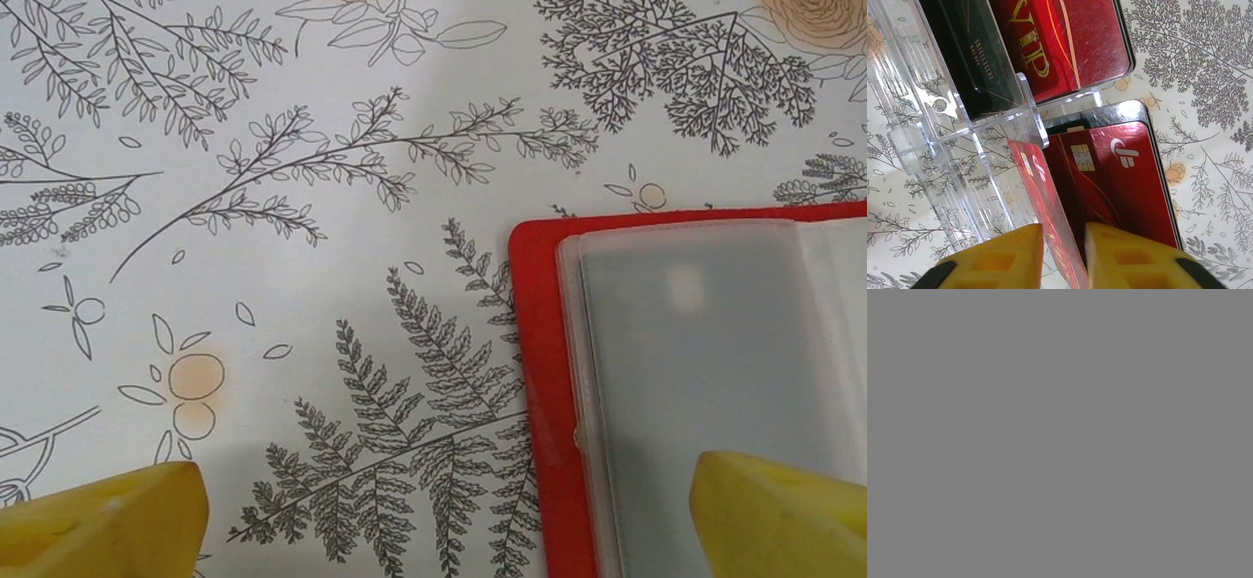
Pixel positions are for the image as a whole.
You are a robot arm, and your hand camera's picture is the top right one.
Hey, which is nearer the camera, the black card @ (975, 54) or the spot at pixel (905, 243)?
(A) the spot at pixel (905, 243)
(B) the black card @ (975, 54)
B
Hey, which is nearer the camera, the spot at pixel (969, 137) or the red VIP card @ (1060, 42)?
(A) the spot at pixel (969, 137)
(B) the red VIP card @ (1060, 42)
B
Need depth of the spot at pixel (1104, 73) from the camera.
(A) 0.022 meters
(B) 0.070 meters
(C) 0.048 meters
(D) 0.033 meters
B
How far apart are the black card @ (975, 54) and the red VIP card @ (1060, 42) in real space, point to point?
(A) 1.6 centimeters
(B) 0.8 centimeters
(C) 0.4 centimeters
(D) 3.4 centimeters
D
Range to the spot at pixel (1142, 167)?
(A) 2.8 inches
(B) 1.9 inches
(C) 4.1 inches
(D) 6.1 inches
A
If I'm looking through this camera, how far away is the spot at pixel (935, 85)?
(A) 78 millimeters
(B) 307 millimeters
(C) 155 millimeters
C
